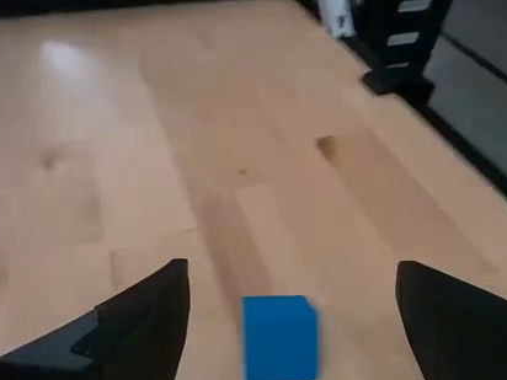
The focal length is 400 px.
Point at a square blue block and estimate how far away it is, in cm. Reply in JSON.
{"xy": [278, 316], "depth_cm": 16.7}
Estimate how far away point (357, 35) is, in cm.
38.8
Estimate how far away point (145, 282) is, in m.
0.088
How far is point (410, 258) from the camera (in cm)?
21.1
